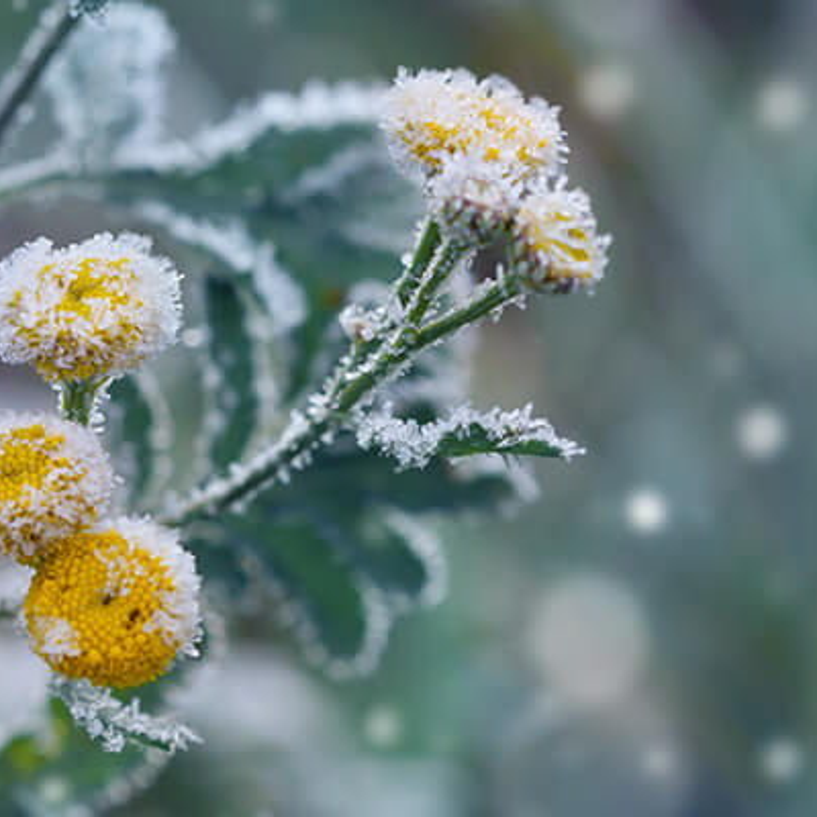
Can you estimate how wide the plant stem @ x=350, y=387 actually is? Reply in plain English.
That'd be about 0.2 centimeters.

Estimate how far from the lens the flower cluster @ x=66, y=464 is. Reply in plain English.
Somewhere near 12.9 centimeters.

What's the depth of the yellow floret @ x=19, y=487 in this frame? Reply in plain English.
Its depth is about 12.8 centimeters.

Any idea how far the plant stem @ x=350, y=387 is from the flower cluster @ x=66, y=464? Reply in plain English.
Best guess: 1.6 centimeters.

